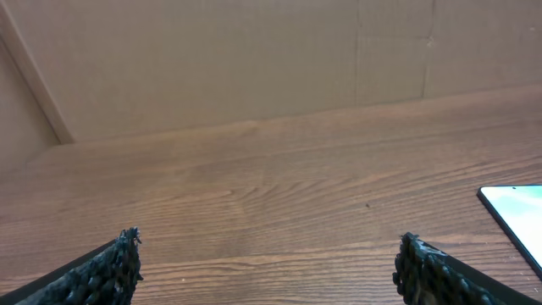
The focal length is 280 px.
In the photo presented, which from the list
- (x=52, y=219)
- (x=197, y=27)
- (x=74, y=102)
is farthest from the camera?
(x=74, y=102)

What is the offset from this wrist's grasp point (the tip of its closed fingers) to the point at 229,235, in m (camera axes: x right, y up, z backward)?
(-0.050, -0.065, -0.237)

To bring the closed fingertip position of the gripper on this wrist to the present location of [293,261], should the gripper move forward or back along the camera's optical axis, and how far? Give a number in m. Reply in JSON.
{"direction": "forward", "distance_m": 0.192}

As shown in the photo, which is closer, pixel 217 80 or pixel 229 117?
pixel 217 80

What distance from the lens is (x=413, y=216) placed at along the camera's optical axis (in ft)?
1.039

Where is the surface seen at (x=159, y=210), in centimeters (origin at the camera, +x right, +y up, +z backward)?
(-16.0, -8.2, -39.3)

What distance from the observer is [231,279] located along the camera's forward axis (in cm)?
28.0

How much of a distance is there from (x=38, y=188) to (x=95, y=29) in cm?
31.9

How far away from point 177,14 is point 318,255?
0.489 metres

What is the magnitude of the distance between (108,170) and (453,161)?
58.6 centimetres

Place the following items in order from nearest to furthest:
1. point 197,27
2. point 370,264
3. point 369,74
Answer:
point 370,264
point 197,27
point 369,74

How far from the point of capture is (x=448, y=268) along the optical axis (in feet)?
0.232

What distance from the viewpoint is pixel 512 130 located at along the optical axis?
43.8cm

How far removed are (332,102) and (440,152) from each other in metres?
0.249

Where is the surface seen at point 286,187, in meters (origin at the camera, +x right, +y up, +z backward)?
(0.022, -0.050, -0.397)

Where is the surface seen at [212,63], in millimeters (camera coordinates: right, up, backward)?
(-120, 182, -561)

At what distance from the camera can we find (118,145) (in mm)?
618

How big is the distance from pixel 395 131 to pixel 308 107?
0.194 m

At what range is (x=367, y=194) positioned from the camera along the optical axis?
35.9 centimetres

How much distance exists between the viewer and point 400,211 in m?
0.326

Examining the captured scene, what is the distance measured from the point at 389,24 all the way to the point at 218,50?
337 mm

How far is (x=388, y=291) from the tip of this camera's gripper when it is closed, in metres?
0.205

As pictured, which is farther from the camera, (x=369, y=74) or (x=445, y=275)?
(x=369, y=74)

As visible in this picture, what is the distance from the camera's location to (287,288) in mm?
262

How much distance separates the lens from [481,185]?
0.344 m

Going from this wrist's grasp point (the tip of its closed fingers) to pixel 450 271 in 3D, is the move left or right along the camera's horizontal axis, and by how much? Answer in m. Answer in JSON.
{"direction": "right", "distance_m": 0.047}

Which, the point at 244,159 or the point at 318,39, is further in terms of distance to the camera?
the point at 318,39
